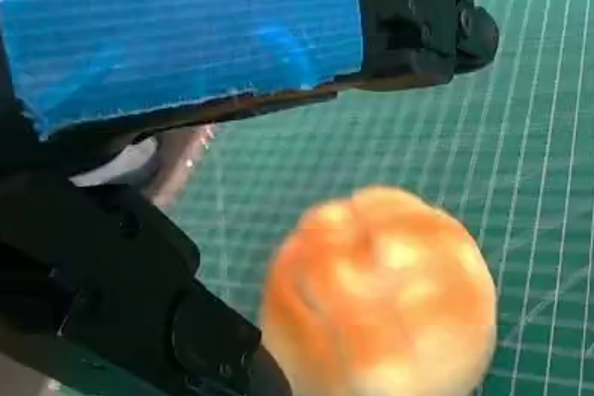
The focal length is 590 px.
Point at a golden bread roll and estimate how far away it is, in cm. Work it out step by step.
Location: (379, 315)
Edge pixels: (273, 258), (487, 365)
Apparent span = √((487 − 273)² + (365 − 258)²) = 239 px
True span ≈ 7.1 cm
Distance from the camera = focal length × true span ÷ apparent span = 590 × 7.1 ÷ 239 = 17.5 cm
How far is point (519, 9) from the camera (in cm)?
29.8
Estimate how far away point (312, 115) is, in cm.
29.7
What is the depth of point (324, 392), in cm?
16.5
